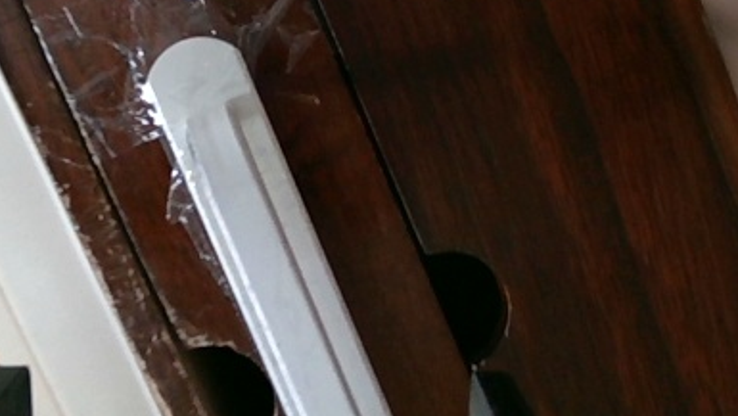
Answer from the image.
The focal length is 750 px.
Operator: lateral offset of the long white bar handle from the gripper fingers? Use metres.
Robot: right by 0.003
